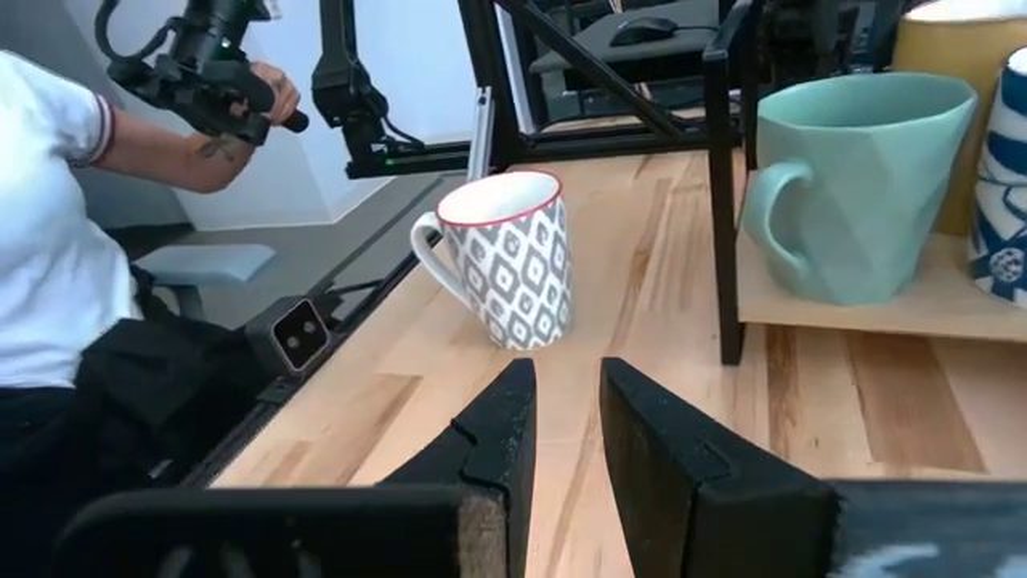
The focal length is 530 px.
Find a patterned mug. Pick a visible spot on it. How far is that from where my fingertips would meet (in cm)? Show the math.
Where the fingertips would meet: at (573, 380), depth ≈ 10.9 cm
Patterned mug: at (519, 259), depth ≈ 32.2 cm
Forward = object depth - fingertip depth = 32.2 - 10.9 = 21.3 cm
Right of the fingertips ≈ -1.3 cm
Down from the fingertips ≈ -3.8 cm
Straight-line distance = sqrt(forward^2 + right^2 + down^2) = sqrt(21.3^2 + (-1.3)^2 + (-3.8)^2) = 21.7 cm
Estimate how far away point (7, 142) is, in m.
0.524
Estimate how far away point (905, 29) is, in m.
0.254
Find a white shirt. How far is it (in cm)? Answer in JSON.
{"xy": [58, 318], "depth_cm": 57.6}
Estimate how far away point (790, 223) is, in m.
0.257
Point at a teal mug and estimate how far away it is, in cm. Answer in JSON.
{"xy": [860, 134], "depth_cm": 21.5}
